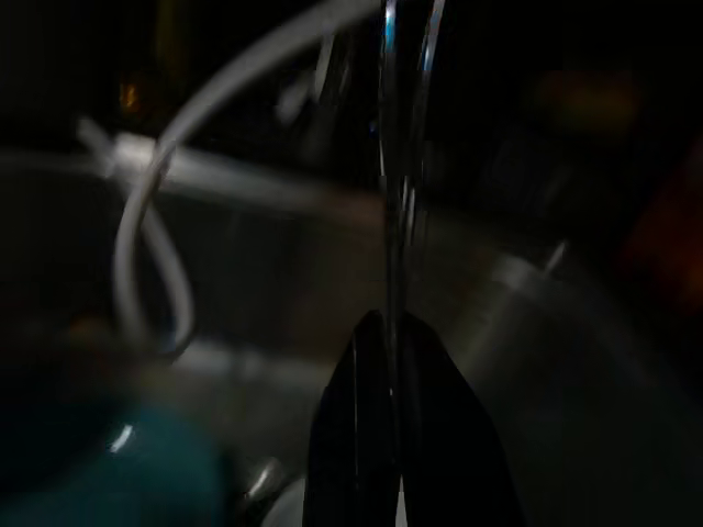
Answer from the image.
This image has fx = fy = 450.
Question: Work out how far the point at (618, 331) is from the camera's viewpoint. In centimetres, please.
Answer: Maybe 33.4 centimetres.

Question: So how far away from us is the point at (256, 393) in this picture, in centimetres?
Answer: 42.9 centimetres, roughly.

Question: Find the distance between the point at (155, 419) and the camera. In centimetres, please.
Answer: Roughly 38.6 centimetres.

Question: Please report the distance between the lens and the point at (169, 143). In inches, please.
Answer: 10.8 inches from the camera.

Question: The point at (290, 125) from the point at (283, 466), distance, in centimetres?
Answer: Looks like 31.4 centimetres.

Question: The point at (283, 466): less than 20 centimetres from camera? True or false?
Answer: False

